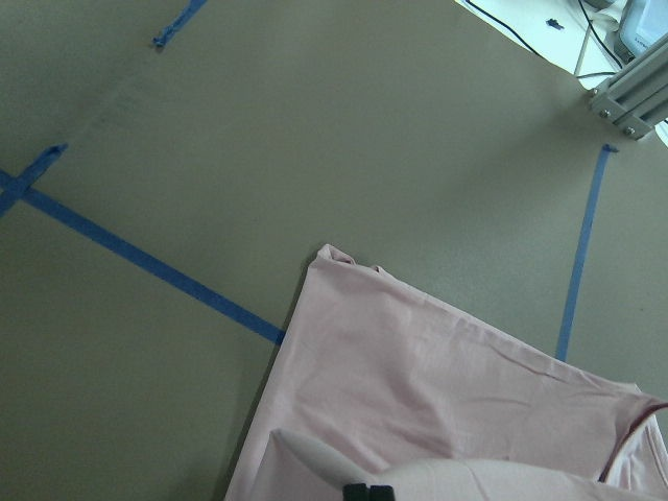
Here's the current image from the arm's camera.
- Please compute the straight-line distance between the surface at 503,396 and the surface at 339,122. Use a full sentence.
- A string stretched from the surface at 503,396 to the surface at 339,122 would measure 25.1 cm.
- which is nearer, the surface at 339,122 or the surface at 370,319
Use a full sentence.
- Of the surface at 339,122 and the surface at 370,319, the lower depth value goes to the surface at 370,319.
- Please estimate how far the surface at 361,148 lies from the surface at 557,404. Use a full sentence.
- The distance of the surface at 361,148 from the surface at 557,404 is about 25.5 cm.
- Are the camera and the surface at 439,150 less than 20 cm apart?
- no
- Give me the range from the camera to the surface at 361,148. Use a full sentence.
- Seen from the camera, the surface at 361,148 lies at a depth of 40.2 cm.
